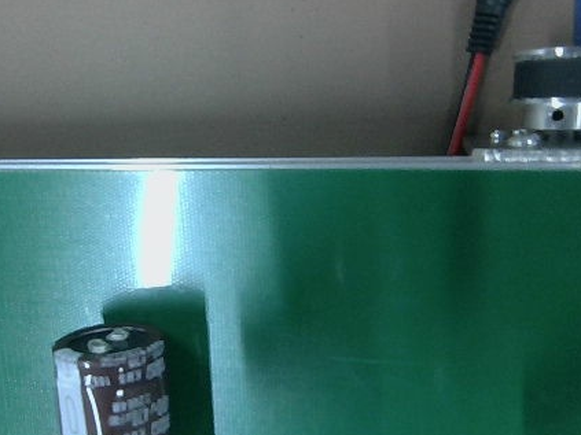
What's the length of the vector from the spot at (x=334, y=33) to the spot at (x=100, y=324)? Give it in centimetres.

Approximately 12.4 centimetres.

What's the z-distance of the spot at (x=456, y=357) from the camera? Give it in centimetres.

Approximately 16.5 centimetres.

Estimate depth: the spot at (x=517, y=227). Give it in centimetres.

Approximately 15.6 centimetres.

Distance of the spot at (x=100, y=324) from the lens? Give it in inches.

Approximately 7.1 inches.

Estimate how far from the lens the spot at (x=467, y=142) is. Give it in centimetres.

Approximately 21.4 centimetres.

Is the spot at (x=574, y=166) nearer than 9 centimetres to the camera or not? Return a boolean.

False

